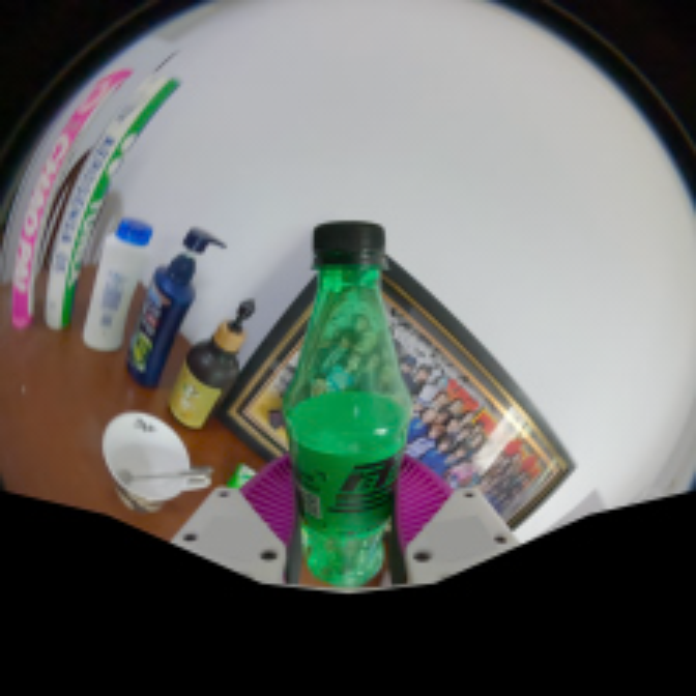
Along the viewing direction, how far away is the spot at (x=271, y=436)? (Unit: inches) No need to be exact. 16 inches
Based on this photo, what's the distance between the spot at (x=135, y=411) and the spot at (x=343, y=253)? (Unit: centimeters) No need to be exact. 37 centimeters
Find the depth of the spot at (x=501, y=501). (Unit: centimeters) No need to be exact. 40 centimeters
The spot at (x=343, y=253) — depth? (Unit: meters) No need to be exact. 0.09 meters
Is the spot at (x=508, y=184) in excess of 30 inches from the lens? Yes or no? no
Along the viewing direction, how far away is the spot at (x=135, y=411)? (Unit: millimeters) 281 millimeters
